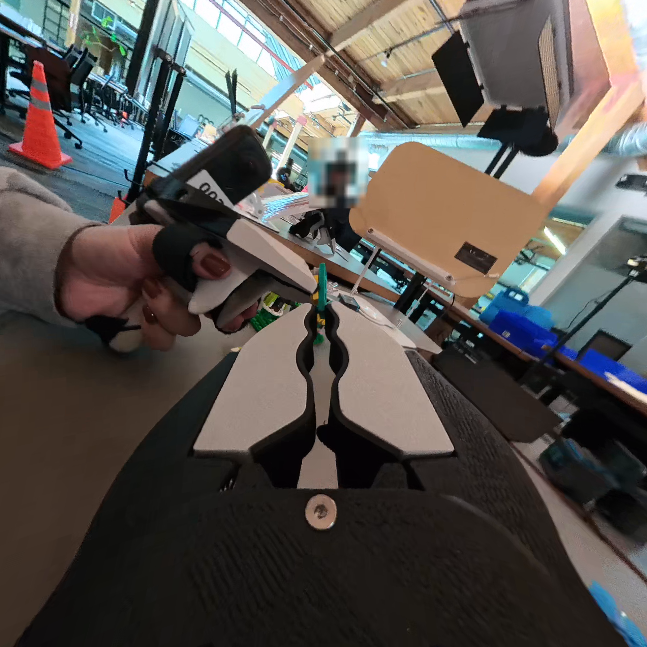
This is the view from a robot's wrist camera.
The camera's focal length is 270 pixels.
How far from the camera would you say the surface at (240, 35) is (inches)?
194.1
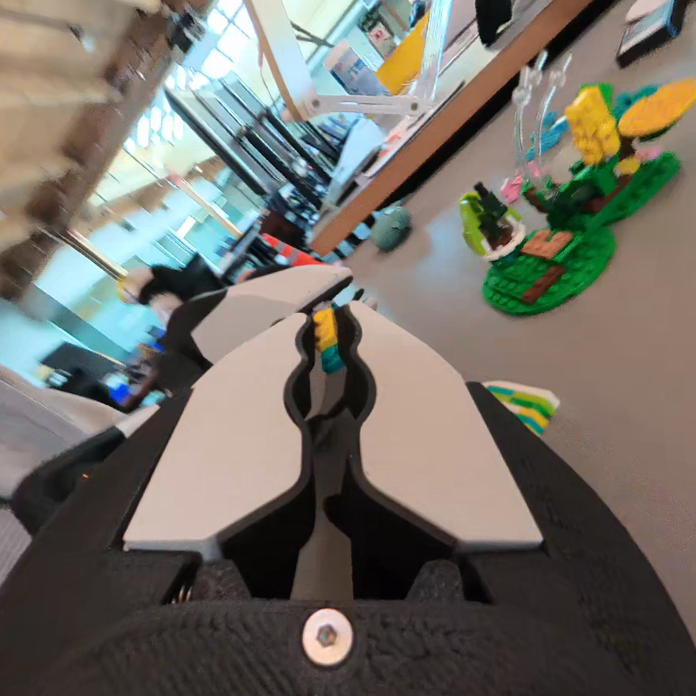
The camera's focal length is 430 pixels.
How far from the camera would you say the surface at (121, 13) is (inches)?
185.3
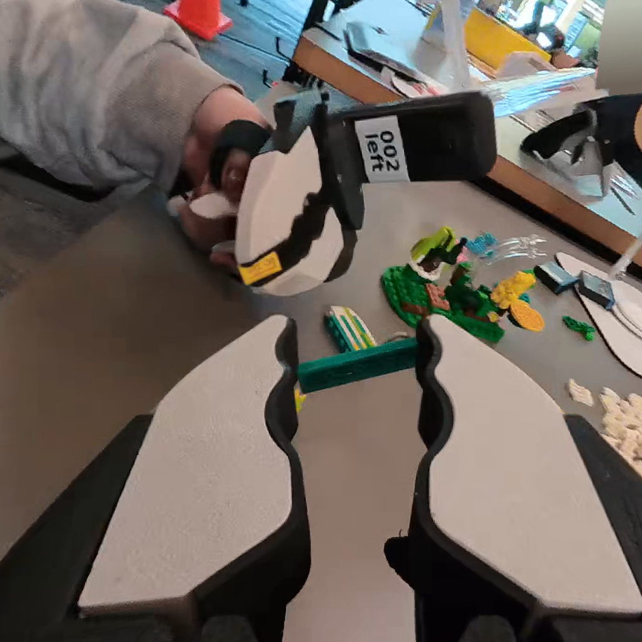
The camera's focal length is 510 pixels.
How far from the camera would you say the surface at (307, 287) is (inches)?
9.4
